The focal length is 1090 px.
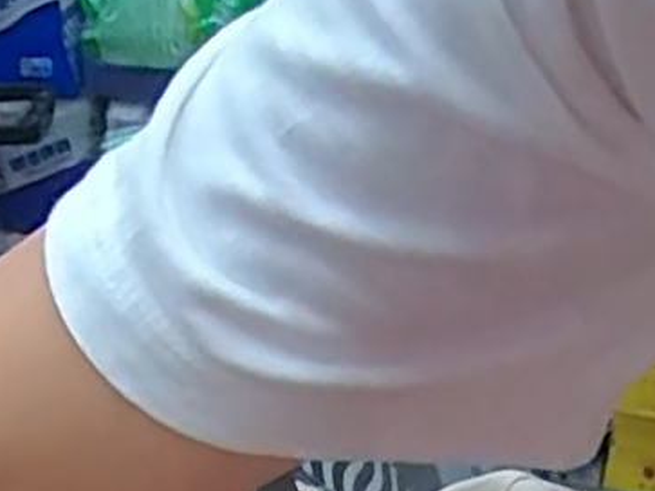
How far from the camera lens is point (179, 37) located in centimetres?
101.4

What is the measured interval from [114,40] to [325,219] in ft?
2.847

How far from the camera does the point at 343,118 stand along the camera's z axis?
20.7 centimetres

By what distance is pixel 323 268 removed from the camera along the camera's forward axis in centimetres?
21.7

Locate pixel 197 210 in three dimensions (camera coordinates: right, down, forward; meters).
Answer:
(-0.026, -0.007, 0.221)

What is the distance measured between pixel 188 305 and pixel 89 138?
3.298 feet

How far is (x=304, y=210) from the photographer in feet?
0.702

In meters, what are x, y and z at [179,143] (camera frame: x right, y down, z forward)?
(-0.031, -0.021, 0.231)

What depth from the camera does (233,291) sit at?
0.222m

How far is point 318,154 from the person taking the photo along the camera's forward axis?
0.211 metres

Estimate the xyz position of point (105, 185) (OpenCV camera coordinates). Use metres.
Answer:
(-0.049, -0.013, 0.245)

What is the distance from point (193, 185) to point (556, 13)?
8.1 cm

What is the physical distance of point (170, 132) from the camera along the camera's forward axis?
0.764 ft

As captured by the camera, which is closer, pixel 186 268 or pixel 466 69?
pixel 466 69

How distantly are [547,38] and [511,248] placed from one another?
0.044 metres

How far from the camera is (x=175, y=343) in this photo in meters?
0.226

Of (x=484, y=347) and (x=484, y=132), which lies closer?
(x=484, y=132)

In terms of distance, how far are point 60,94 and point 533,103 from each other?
1.003 metres

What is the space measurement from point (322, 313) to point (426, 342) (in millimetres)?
23

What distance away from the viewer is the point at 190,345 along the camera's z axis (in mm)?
225
